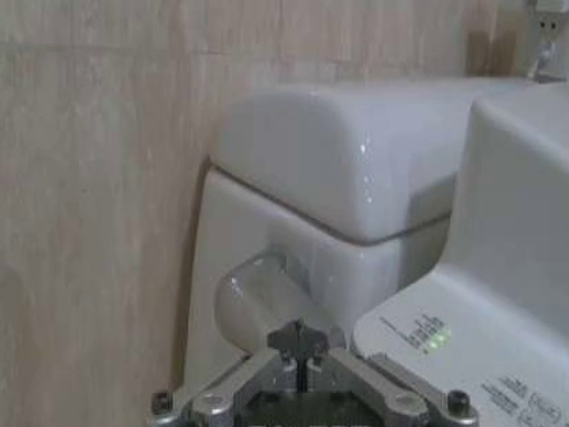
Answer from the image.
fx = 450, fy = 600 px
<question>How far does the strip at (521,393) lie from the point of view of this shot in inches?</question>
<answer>7.4</answer>
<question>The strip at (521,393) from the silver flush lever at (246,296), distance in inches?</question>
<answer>5.6</answer>
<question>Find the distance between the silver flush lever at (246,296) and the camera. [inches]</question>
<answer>10.1</answer>
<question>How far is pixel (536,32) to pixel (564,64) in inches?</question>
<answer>2.4</answer>
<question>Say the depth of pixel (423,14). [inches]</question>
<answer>24.6</answer>
